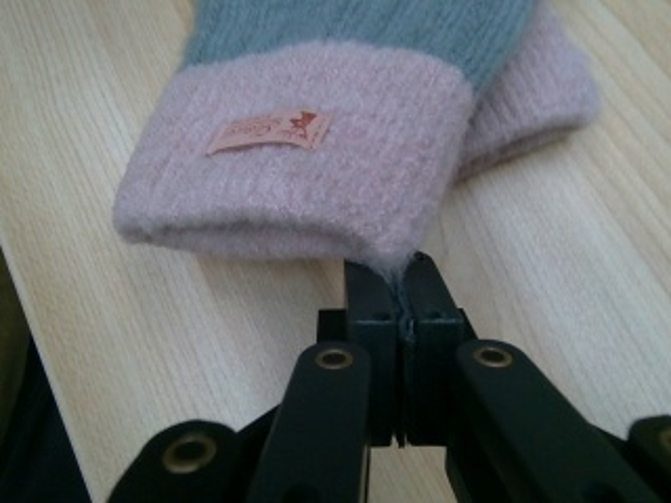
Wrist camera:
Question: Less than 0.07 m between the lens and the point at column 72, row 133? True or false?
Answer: False

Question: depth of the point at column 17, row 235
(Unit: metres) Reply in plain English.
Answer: In this image, the depth of the point at column 17, row 235 is roughly 0.144 m.

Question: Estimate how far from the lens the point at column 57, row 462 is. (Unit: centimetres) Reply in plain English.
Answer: From the viewpoint of this photo, the point at column 57, row 462 is 19.3 cm away.

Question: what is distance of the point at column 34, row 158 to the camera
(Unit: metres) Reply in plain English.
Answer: The depth of the point at column 34, row 158 is 0.150 m.

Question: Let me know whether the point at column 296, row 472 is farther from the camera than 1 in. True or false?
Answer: True

